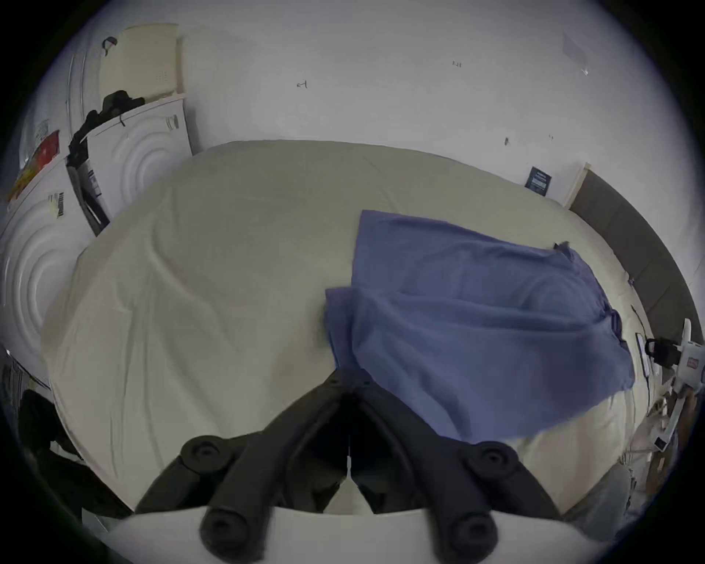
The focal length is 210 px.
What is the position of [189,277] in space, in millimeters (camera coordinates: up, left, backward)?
(7, 217, -221)

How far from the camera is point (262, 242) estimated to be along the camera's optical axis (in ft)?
0.89

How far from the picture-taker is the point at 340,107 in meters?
0.70

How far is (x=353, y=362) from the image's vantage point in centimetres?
17.6

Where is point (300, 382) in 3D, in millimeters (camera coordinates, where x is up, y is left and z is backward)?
(-86, 45, -164)

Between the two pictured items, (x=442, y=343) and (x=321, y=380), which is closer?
(x=321, y=380)

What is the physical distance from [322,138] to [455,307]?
3.145 feet

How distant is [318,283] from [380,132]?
87.9 centimetres

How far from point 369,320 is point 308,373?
0.251ft

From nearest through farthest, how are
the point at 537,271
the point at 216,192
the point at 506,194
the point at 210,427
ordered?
the point at 210,427 → the point at 537,271 → the point at 216,192 → the point at 506,194

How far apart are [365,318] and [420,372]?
74 millimetres

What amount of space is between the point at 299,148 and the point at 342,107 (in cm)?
32.7

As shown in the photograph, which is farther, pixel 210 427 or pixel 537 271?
pixel 537 271

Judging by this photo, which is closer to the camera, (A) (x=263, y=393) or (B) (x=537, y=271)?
(A) (x=263, y=393)

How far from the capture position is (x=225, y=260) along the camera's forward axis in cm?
24.4

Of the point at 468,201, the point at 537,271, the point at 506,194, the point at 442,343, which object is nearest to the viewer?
the point at 442,343

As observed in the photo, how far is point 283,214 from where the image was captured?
31.9cm

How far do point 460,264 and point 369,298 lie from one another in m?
0.15

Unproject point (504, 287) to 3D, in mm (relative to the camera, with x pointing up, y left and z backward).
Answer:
(-6, -217, -248)

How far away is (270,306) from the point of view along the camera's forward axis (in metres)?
0.21

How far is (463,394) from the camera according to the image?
16.1 cm

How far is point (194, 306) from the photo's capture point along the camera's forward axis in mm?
197

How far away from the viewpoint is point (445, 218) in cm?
35.6
